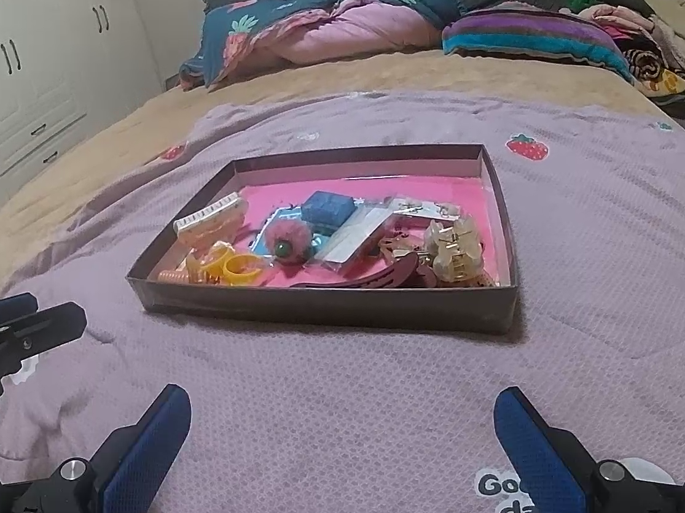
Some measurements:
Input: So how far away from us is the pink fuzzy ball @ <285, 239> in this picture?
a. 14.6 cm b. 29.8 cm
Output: b
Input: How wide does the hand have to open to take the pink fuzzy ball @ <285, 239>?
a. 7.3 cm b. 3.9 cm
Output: b
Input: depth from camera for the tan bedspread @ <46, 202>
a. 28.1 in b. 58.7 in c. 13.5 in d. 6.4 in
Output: a
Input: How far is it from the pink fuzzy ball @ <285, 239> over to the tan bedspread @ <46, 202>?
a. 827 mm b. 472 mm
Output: a
